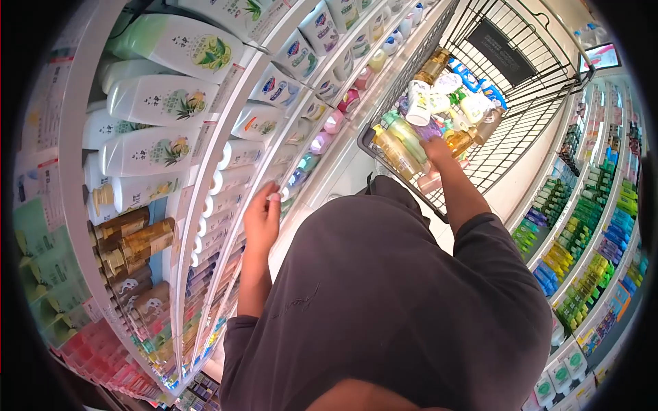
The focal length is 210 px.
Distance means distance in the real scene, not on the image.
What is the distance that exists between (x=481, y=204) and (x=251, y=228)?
42.4 cm

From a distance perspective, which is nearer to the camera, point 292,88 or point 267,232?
point 267,232

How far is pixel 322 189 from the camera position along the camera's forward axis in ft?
4.523

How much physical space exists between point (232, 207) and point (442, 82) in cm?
92.4

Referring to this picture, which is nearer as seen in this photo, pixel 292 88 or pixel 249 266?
pixel 249 266

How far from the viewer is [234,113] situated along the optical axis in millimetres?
333

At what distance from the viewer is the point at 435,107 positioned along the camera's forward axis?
26.19 inches

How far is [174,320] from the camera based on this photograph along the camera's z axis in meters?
0.557

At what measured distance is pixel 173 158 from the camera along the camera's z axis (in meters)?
0.283

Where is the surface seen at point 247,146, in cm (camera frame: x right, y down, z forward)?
(-24.8, -16.0, 54.1)

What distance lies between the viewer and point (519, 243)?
95.2 centimetres

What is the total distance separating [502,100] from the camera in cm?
60.4

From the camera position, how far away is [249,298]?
0.354 metres

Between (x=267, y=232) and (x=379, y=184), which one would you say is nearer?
(x=267, y=232)

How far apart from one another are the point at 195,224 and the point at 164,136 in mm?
246

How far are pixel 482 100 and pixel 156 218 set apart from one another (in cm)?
122.5

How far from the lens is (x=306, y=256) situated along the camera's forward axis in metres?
0.310

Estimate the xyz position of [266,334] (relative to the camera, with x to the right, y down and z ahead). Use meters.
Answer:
(-0.094, 0.178, 0.233)

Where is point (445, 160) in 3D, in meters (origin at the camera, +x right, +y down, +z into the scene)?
(0.262, -0.102, 0.441)

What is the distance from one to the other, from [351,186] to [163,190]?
4.011 feet

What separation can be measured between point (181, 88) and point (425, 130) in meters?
0.734
